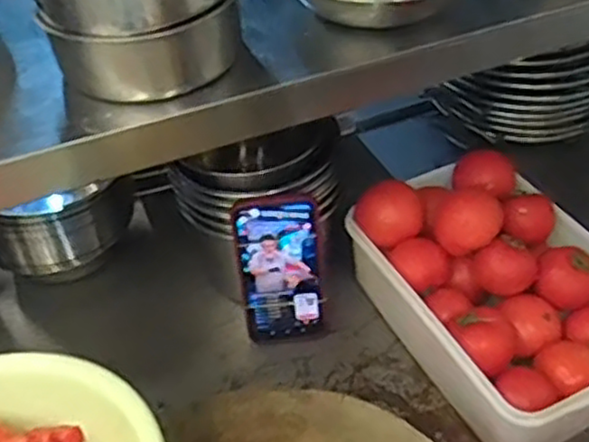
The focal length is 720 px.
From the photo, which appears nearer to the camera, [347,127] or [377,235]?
[377,235]

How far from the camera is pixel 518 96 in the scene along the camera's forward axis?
0.815 m

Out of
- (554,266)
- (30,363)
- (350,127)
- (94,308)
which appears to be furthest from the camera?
(350,127)

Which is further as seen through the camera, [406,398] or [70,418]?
[406,398]

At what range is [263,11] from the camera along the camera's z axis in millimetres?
628

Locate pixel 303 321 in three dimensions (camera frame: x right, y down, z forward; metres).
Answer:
(0.010, 0.099, 0.711)

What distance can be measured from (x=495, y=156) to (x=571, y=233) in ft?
0.354

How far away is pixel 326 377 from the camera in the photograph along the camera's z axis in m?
0.696

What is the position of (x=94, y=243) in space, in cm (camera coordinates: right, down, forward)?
(-21.6, 2.3, 79.5)

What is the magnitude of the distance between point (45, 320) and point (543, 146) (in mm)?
612

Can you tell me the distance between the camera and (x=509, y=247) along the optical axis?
2.156 ft

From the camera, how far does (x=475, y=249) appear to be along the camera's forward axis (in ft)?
2.185

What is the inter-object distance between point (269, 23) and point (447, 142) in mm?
333

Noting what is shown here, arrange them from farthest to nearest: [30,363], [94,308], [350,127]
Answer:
[350,127], [94,308], [30,363]

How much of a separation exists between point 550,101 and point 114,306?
54.9 centimetres

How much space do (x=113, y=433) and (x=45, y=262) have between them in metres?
0.298

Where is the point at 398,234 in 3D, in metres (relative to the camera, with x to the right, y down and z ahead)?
(0.099, 0.012, 0.673)

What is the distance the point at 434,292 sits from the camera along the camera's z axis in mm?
678

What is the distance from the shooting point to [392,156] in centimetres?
90.6

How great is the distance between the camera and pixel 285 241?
66.4 cm

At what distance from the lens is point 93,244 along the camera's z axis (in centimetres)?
79.6

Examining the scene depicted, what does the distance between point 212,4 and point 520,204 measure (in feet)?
1.154

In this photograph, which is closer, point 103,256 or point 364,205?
point 364,205
